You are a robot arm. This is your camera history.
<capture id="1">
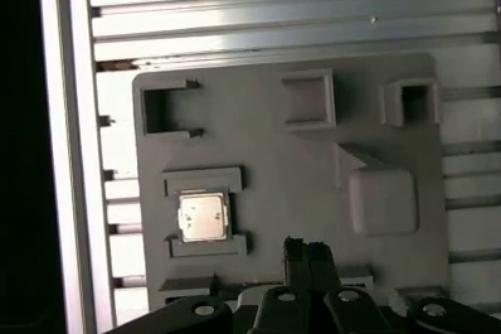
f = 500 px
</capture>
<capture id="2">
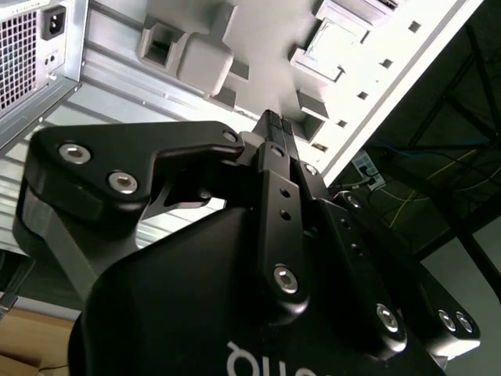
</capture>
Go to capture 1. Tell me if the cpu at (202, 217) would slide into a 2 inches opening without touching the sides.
yes
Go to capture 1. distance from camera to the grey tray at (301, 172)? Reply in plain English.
The grey tray at (301, 172) is at a depth of 14 inches.
